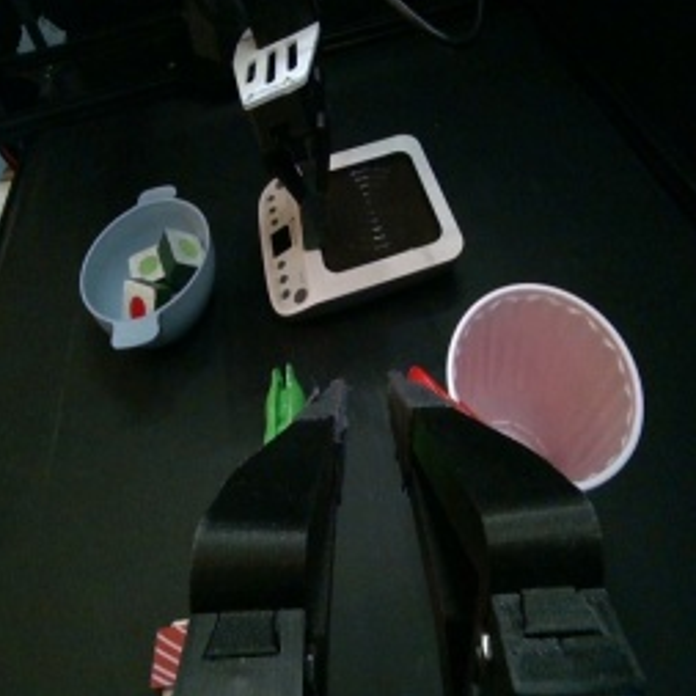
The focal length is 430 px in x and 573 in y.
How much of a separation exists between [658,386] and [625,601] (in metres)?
0.154

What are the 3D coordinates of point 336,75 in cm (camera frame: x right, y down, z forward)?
(-1.7, -32.4, 68.2)

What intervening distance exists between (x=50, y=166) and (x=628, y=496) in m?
0.795

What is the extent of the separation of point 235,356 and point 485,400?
0.810 ft

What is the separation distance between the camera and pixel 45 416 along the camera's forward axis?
0.430 meters

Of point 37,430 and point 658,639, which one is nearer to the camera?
point 658,639

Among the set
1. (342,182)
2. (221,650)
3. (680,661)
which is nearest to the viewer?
(221,650)

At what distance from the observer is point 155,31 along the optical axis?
73.7 cm

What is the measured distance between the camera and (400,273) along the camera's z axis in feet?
1.411

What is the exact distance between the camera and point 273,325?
45.6 cm

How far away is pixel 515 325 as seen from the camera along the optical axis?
12.51 inches

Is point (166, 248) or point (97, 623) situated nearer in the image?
point (97, 623)

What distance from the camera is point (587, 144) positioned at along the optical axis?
21.57 inches

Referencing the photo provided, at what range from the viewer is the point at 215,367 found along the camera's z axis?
439mm

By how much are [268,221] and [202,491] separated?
9.09 inches

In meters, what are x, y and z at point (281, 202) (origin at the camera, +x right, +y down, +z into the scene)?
(-0.076, -0.125, 0.494)

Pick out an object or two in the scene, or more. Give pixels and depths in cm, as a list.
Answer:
- grey bowl (111,248): 47.3 cm

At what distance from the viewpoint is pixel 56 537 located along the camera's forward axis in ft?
1.211
